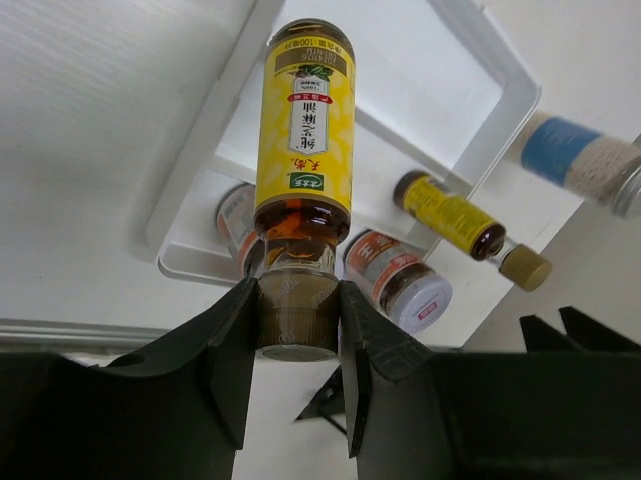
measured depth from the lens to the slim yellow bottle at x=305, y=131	5.8 in
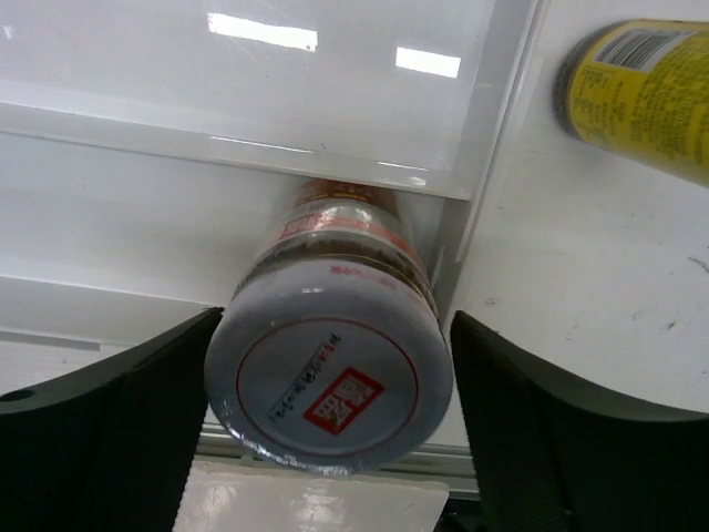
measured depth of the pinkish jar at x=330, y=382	4.1 in
